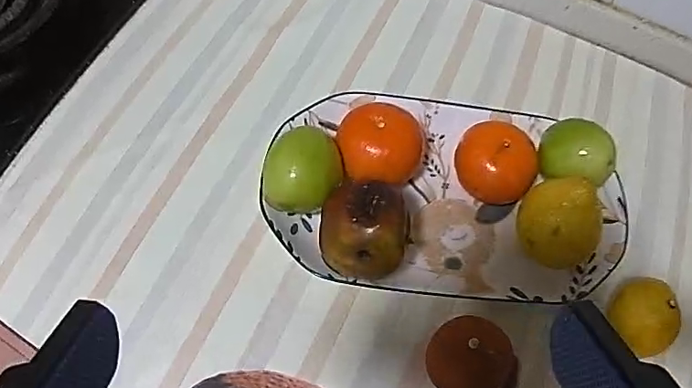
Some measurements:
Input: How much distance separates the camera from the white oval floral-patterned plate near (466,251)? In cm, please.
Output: about 39 cm
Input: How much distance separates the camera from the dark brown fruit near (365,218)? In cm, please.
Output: about 34 cm
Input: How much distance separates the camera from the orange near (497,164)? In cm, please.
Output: about 38 cm
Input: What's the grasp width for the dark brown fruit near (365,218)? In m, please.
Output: about 0.05 m
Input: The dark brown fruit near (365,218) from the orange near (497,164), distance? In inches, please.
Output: about 4 in
